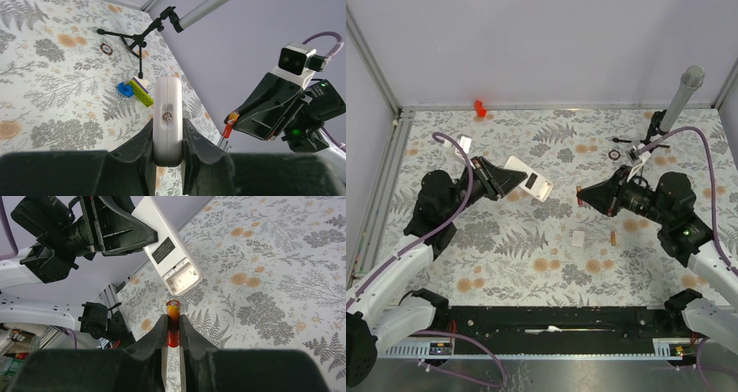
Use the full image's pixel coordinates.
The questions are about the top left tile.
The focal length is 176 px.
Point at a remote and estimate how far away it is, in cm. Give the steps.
Pixel: (167, 110)
Endpoints: (167, 76), (167, 166)
Size in pixels = 166 - 76 = 90 px
Physical size ≈ 5.2 cm
Distance from the camera = focal length * physical size / size in pixels = 176 * 5.2 / 90 = 10.2 cm
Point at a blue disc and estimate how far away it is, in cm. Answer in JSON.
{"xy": [125, 89], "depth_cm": 48.9}
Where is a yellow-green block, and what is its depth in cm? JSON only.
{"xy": [141, 92], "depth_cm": 51.4}
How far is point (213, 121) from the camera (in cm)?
87.3
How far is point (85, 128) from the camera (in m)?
0.366
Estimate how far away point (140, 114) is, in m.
0.508
